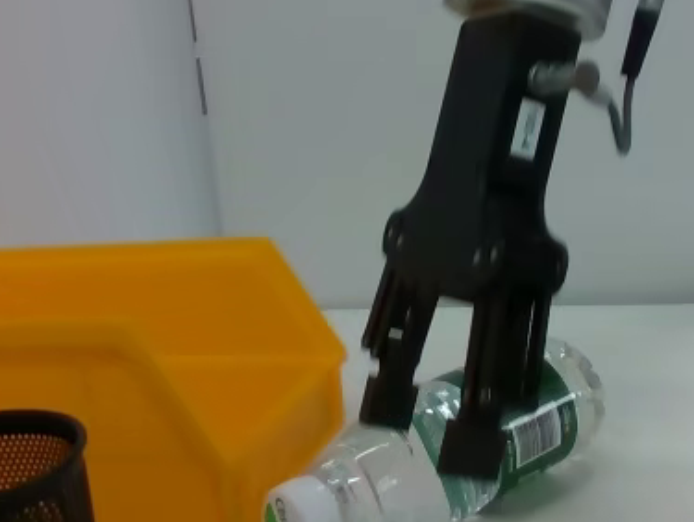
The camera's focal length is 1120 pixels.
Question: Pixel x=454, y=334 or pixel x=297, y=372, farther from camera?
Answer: pixel x=454, y=334

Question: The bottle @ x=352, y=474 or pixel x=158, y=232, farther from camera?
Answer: pixel x=158, y=232

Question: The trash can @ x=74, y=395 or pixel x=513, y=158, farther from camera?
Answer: the trash can @ x=74, y=395

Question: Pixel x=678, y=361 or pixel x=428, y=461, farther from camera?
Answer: pixel x=678, y=361

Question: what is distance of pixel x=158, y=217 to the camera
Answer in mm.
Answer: approximately 807 millimetres

